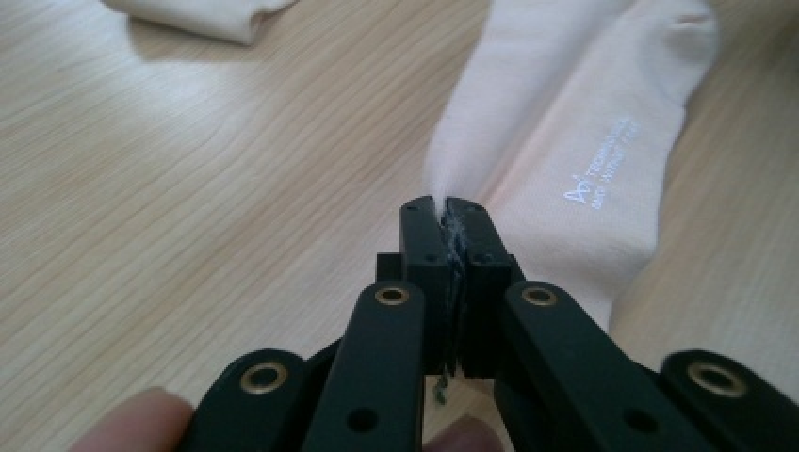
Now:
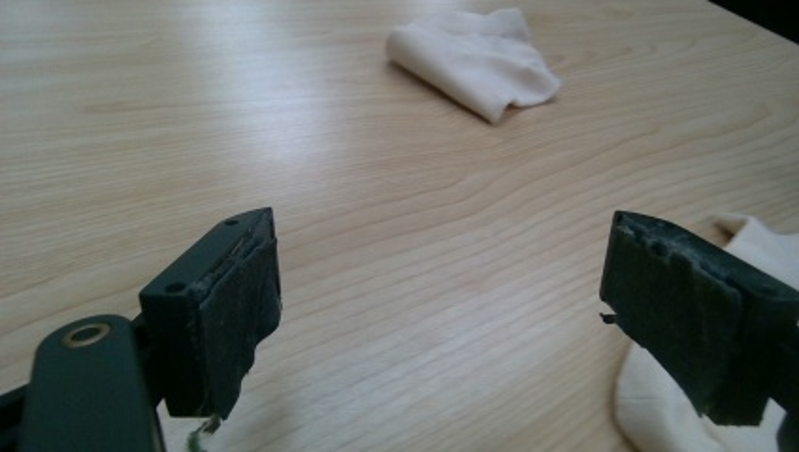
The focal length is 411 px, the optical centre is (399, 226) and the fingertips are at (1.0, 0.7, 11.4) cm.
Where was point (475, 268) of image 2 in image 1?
[241, 217]
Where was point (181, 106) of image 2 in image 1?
out of view
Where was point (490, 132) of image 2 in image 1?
[249, 56]
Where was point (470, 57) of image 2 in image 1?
out of view
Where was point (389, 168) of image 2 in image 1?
[143, 147]
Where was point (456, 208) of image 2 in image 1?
[217, 161]
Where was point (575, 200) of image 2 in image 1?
[343, 97]
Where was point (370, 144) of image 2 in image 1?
[118, 128]
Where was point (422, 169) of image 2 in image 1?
[178, 133]
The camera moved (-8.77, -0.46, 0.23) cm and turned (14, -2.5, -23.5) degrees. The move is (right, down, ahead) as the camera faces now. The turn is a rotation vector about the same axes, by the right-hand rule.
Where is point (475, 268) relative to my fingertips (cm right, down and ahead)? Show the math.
Same point in image 1: (241, 217)
Lens distortion: small
Without the rotation = (241, 217) rotated by (-14, 2.5, 23.5) degrees = (256, 256)
Disparity in x = 256 − 475 = -219 px
Pixels from centre = 256 − 399 = -143 px
Depth = (focal length × move right − pixels from centre × move ahead) ÷ disparity = (411 × (-8.77) − (-143) × 0.23) ÷ (-219) = (-3604.47 − (-32.89)) ÷ (-219) = -3571.58 ÷ (-219) = 16.3 cm
Right of the camera = (x − centre x) × depth ÷ focal length = (475 − 399) × 16.3 ÷ 411 = 3.0 cm
Down from the camera = (y − centre y) × depth ÷ focal length = (268 − 226) × 16.3 ÷ 411 = 1.7 cm
Offset = (right, down, depth) − fingertips = (3.0, 1.7, 16.3) − (1.0, 0.7, 11.4) = (2.0, 1.0, 4.9) cm
Between the fingers? no
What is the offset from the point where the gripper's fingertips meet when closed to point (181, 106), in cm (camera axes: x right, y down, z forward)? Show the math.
Same point in image 1: out of view, so can't triangulate
Estimated depth ≈ 19.7 cm
Right of the camera ≈ -10.6 cm
Down from the camera ≈ -5.8 cm
Offset = (right, down, depth) − fingertips = (-10.6, -5.8, 19.7) − (1.0, 0.7, 11.4) = (-11.6, -6.5, 8.3) cm
Between the fingers? no
